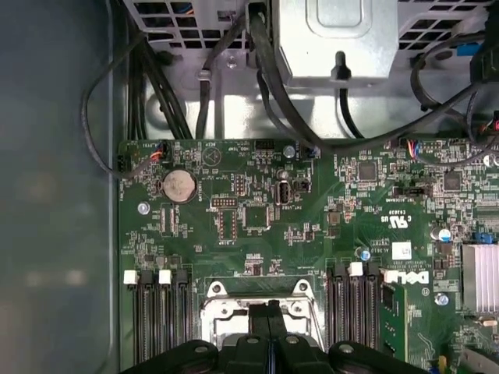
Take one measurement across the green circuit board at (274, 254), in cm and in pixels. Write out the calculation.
True span ~ 22.6 cm
Opposite edges: (119, 253), (461, 257)
Apparent span = sqrt((461 - 119)**2 + (257 - 253)**2) = 342 px
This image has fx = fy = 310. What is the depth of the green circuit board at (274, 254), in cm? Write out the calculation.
Depth = focal length * true span / apparent span = 310 * 22.6 / 342 = 20.5 cm
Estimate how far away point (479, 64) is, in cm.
15.9
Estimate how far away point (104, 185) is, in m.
0.185
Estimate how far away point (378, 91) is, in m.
0.219
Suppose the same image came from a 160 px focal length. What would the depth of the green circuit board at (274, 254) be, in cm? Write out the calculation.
Depth = focal length * true span / apparent span = 160 * 22.6 / 342 = 10.6 cm
